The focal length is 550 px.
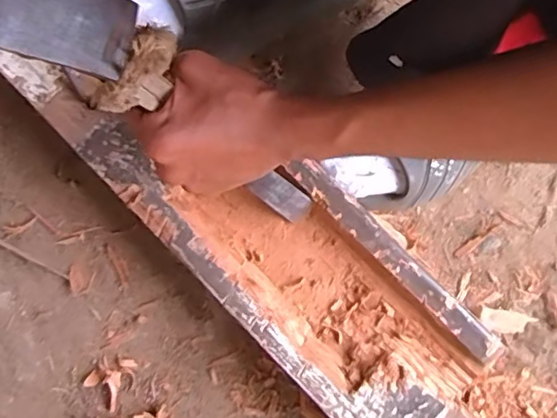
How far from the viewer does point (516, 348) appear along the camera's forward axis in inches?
19.46

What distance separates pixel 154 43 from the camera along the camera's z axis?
32.7 cm

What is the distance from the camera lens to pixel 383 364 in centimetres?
43.8

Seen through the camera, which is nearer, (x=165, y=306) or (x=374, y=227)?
(x=374, y=227)

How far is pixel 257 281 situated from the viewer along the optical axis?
1.518 feet

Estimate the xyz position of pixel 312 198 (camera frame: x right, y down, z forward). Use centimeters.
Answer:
(2.9, -1.0, 46.1)

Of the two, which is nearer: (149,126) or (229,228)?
(149,126)

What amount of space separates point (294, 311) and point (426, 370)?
0.113 m

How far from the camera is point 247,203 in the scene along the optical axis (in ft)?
1.578

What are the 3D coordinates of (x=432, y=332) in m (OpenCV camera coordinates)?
(0.126, 0.098, 0.451)

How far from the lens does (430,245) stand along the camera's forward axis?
506mm

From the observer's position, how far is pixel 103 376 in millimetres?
490

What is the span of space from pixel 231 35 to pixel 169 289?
232 millimetres

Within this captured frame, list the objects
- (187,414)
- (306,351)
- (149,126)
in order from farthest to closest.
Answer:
(187,414), (306,351), (149,126)

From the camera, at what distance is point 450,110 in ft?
0.958

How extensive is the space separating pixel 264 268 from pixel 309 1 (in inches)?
9.71

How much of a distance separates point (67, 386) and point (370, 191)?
0.312 meters

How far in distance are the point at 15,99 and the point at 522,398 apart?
541mm

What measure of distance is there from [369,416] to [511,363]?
152 millimetres

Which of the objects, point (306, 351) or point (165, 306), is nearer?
point (306, 351)

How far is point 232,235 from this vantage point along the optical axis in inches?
18.71

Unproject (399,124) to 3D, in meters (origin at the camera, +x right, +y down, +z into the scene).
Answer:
(0.071, -0.050, 0.313)

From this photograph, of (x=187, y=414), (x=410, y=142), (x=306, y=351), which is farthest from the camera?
(x=187, y=414)
